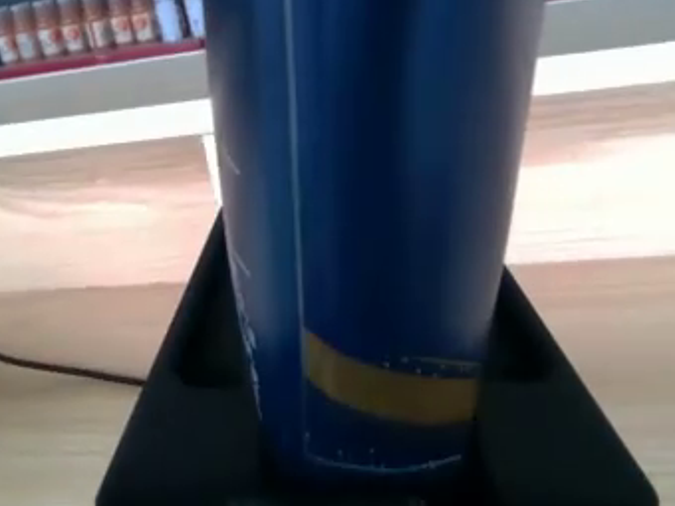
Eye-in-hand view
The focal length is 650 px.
Calculate the distance from the spot at (161, 439) to the spot at (588, 98). Answer in cm. Just the number. -> 39.5
what is distance of the spot at (38, 364) to the camera
Answer in cm. Just the number. -> 43.1
Find which of the spot at (10, 336) and the spot at (642, 78) lies farther from the camera. -> spot at (10, 336)
In the actual world, the spot at (38, 364) is how far from the spot at (179, 348), in cm? Just the number. -> 39.9
